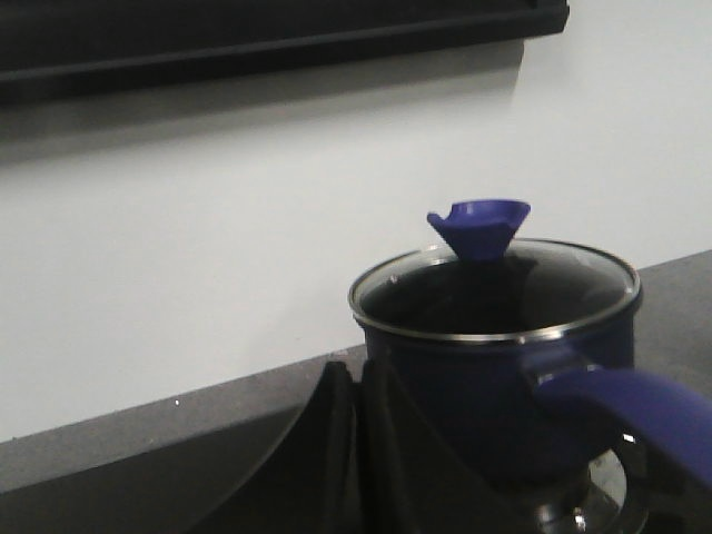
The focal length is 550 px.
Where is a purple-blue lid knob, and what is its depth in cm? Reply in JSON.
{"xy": [478, 228], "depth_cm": 32.0}
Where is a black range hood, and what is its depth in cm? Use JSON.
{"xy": [62, 47], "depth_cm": 42.0}
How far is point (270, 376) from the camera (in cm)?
58.8
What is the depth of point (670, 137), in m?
0.682
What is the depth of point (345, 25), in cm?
49.0
